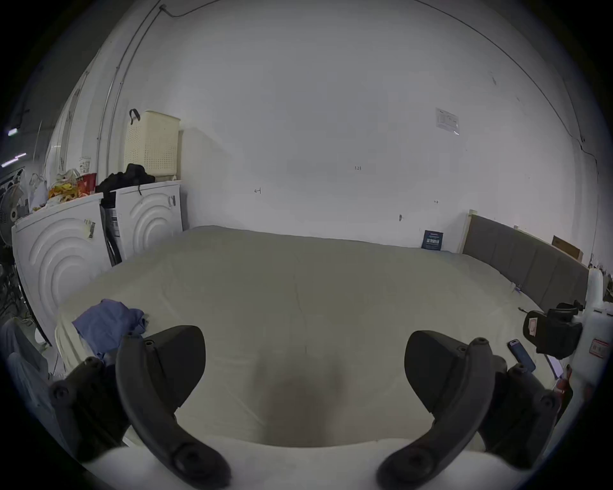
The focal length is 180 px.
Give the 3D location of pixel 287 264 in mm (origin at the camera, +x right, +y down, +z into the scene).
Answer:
(-78, 77, 723)

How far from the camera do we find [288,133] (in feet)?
3.310

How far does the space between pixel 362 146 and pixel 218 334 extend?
3.891 ft

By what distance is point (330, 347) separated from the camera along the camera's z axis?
14.05 inches

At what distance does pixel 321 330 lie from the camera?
40.3 centimetres

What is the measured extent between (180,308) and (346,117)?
1269mm

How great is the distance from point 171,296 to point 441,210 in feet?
5.135

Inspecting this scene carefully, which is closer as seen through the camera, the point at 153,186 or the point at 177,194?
the point at 153,186

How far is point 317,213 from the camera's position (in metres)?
1.161

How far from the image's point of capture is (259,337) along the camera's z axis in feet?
1.197

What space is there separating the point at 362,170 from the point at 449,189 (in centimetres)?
68.1

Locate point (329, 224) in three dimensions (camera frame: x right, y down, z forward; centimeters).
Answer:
(14.7, -14.1, 117.5)

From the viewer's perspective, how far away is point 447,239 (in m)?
1.115

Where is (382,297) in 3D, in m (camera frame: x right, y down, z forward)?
(0.247, 0.167, 0.542)

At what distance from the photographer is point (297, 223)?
119.4cm

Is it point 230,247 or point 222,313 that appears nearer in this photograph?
point 222,313

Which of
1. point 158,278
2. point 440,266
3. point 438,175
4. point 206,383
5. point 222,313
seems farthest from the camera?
point 438,175

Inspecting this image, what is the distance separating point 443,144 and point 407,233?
0.717 meters

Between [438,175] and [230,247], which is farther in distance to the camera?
[438,175]

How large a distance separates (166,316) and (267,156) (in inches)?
41.56

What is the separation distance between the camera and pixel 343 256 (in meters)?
0.858

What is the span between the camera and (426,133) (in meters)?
0.899

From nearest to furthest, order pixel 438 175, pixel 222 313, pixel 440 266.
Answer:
1. pixel 222 313
2. pixel 440 266
3. pixel 438 175
